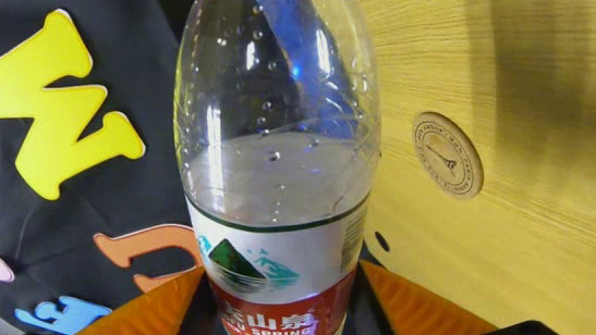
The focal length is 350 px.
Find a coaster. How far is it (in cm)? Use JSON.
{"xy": [448, 154], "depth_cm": 30.7}
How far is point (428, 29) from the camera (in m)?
0.255
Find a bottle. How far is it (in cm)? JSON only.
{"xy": [278, 107], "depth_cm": 8.4}
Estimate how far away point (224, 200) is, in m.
0.092
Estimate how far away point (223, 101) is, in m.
0.086
